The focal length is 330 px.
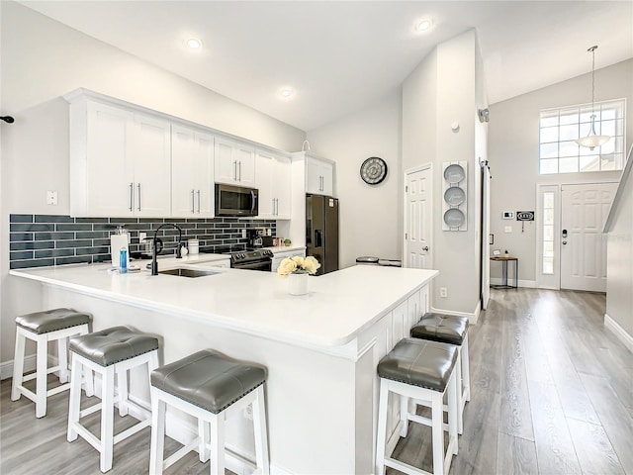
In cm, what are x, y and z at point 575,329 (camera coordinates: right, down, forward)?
(311, 110, 396)

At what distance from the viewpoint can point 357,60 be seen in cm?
418

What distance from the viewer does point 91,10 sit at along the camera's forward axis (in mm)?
2818

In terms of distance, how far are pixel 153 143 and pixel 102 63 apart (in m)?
0.86

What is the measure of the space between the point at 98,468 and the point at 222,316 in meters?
1.24

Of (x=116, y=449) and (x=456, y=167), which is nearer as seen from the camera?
(x=116, y=449)

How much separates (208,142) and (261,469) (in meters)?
3.44

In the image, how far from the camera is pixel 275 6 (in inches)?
120

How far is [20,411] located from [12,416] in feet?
0.19

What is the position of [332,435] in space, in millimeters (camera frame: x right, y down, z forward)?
(68, 832, 1380)

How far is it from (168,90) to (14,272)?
2428 millimetres

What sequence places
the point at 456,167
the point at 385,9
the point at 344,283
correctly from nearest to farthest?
1. the point at 344,283
2. the point at 385,9
3. the point at 456,167

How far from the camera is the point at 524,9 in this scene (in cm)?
361

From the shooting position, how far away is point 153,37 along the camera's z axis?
3223mm

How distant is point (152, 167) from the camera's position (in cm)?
335

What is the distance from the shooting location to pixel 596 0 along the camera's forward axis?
12.2ft

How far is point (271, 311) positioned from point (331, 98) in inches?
179

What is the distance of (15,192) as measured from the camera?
2693 millimetres

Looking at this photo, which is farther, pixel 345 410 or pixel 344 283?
pixel 344 283

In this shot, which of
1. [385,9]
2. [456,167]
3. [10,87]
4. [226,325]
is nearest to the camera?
[226,325]

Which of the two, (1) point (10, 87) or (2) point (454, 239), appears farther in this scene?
(2) point (454, 239)

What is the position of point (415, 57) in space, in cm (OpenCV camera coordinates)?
(132, -238, 436)

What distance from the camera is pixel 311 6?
10.3 ft
